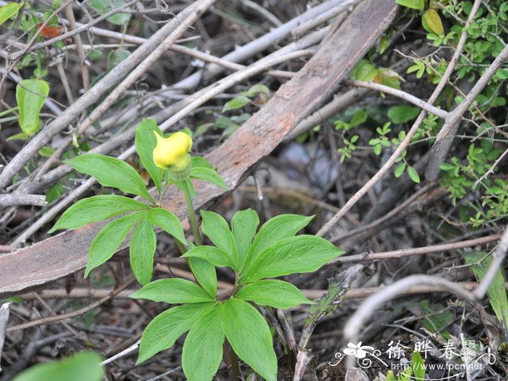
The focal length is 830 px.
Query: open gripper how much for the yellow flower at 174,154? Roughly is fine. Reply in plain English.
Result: roughly 47 mm
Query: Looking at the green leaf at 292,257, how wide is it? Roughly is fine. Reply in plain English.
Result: I'd estimate 38 mm.
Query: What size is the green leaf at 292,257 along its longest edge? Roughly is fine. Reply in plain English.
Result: It's 104 mm long.
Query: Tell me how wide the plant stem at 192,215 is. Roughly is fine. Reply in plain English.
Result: Around 7 mm, I'd say.
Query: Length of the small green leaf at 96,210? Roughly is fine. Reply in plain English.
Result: I make the small green leaf at 96,210 about 115 mm.
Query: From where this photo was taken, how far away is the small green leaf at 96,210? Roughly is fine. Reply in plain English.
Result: 917 mm from the camera.
